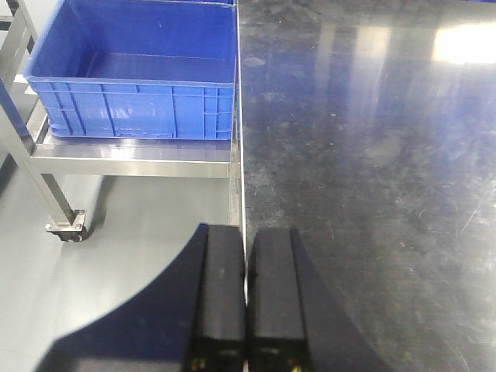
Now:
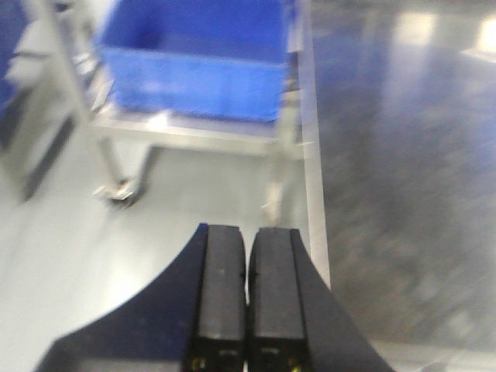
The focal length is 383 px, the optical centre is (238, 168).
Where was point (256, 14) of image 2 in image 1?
[202, 28]
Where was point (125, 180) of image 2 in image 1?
[78, 212]
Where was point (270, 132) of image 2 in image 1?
[227, 153]
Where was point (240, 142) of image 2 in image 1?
[196, 166]
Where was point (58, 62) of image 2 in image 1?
out of view
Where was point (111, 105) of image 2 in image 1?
[51, 136]
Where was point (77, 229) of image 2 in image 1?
[28, 269]
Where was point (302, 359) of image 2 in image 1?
on the gripper
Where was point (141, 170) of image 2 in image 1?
[96, 197]
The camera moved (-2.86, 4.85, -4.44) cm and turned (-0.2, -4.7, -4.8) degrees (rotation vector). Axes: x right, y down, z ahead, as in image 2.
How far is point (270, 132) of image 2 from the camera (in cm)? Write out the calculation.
Same point in image 1: (227, 153)
Lens distortion: small
With the camera's turn undone = (227, 153) rotated by (0.2, 4.7, 4.8) degrees = (260, 152)
Shift in y = 152 - 132 = 20 px
Pixels from centre = 152 - 168 = -16 px
Depth = (focal length * move down - pixels from centre * move ahead) / shift = (383 * 4.85 - (-16) * (-4.44)) / 20 = (1857.55 - 71.04) / 20 = 1786.51 / 20 = 89.3 cm
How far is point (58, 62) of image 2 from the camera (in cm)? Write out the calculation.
Same point in image 1: out of view, so can't triangulate
Depth: about 77.1 cm
